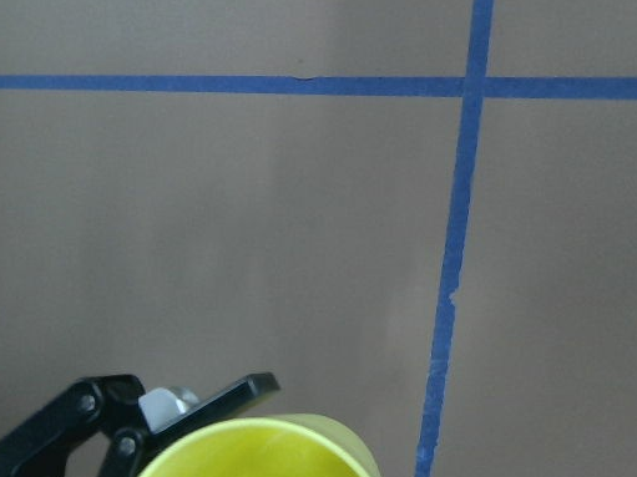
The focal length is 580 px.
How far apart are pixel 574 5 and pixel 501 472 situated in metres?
0.23

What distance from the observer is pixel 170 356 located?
36.5cm

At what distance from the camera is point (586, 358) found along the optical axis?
0.848 ft

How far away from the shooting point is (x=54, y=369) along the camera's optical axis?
0.41 metres

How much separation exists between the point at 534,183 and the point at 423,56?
3.43 inches

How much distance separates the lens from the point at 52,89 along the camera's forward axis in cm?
41.4

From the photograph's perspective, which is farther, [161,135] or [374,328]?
[161,135]

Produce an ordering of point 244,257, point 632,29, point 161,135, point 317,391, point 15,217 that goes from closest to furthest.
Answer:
point 632,29
point 317,391
point 244,257
point 161,135
point 15,217

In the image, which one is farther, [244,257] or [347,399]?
[244,257]

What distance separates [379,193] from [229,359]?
5.30 inches

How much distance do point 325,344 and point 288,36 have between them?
17.5cm

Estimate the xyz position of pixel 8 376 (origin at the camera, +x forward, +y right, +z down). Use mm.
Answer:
(432, -228, 102)

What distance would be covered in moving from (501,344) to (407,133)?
0.12m

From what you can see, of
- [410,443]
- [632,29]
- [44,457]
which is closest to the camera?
[44,457]

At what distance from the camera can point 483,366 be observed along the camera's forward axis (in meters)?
0.28

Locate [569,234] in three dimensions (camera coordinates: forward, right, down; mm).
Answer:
(263, 117, -2)

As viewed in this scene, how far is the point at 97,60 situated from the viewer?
395 millimetres

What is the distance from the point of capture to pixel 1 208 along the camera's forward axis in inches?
17.19

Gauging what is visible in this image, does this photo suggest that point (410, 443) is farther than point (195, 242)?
No

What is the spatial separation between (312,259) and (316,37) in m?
0.12

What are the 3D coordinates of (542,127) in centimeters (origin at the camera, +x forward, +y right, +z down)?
(26.8, 10.6, -5.3)

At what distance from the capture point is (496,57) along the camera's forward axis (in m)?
0.28

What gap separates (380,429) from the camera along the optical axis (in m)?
0.30
